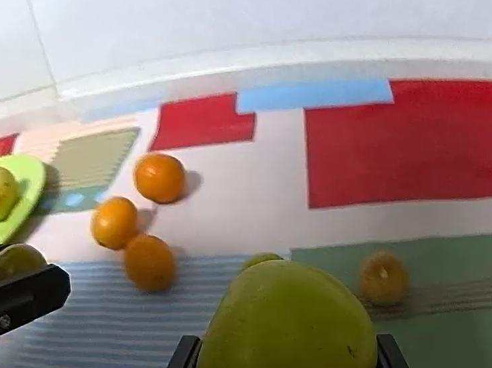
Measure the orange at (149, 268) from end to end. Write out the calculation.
Actual size ≈ 3.3 cm
Opposite edges: (149, 235), (149, 291)
Size in pixels = 291 − 235 = 56 px
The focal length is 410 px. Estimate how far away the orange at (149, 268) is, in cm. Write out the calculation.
Distance = focal length × actual size ÷ size in pixels = 410 × 3.3 ÷ 56 = 24.2 cm
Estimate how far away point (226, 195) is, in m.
0.303
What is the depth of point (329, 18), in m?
0.380
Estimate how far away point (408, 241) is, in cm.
24.9
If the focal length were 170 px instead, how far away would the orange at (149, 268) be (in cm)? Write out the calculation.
Distance = focal length × actual size ÷ size in pixels = 170 × 3.3 ÷ 56 = 10.0 cm
